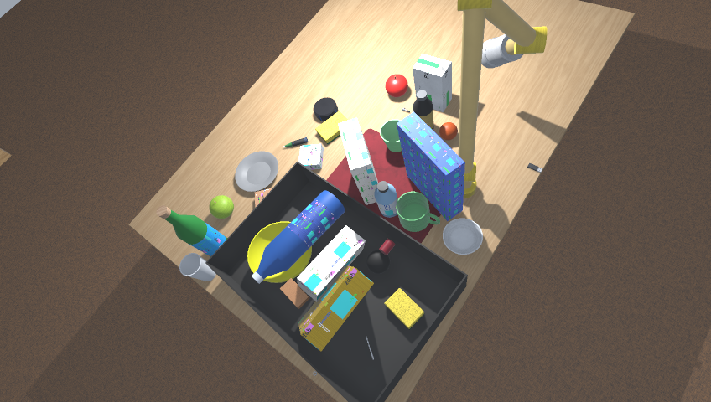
**Find the distance between the bowl at x=463, y=236 and the point at x=255, y=387. No need to be exact.**
4 feet

**Say the depth of the point at x=443, y=203. No need to be exact.**
3 feet

**how far is the cup at x=193, y=265 from the ball at x=448, y=131 in real life
No need to be exact.**
3 feet

**Find the distance between the cup at x=193, y=265 and the camera. No need to be exact.**
4 feet

**what depth is the bottle at x=299, y=235 at
No need to be exact.**
4 feet

**What's the camera depth reading for the bowl at x=463, y=236? No need to be exact.**
4 feet

